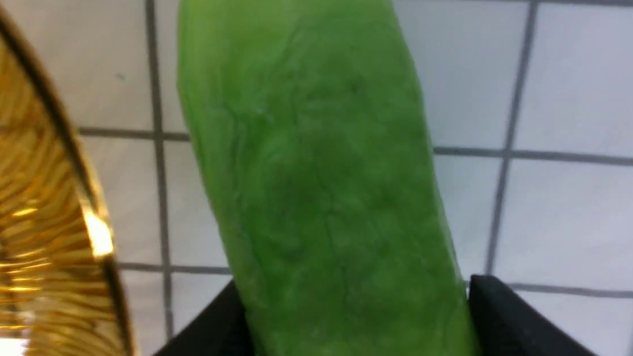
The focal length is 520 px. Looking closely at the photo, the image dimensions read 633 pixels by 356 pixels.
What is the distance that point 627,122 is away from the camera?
0.129 m

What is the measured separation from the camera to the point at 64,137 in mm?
134

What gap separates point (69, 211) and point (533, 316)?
11.6 cm

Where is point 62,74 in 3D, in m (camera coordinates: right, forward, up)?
(-0.063, 0.133, 0.026)

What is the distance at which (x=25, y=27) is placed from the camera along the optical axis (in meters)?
0.130

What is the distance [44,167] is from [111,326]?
47 mm

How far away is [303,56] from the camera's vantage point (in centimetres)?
8.4

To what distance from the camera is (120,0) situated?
0.127 meters

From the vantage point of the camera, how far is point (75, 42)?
0.428 ft

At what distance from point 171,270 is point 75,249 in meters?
0.026

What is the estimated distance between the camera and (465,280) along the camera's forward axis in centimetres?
14.6

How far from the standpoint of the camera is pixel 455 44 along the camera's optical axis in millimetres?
126

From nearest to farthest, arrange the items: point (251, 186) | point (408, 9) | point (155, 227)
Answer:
1. point (251, 186)
2. point (408, 9)
3. point (155, 227)

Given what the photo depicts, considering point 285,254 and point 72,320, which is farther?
point 72,320

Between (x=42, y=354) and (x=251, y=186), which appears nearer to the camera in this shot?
(x=251, y=186)

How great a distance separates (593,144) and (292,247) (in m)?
0.091

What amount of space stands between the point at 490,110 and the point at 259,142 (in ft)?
0.233

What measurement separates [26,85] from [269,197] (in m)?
0.080

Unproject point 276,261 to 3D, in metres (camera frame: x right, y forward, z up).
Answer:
(-0.007, 0.088, -0.014)

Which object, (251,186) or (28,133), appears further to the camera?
(28,133)

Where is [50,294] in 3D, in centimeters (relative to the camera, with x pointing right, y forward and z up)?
(-7.5, 15.0, -3.3)

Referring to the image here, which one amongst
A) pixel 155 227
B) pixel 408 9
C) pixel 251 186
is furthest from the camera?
pixel 155 227

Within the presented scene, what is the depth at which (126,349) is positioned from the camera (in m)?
0.152
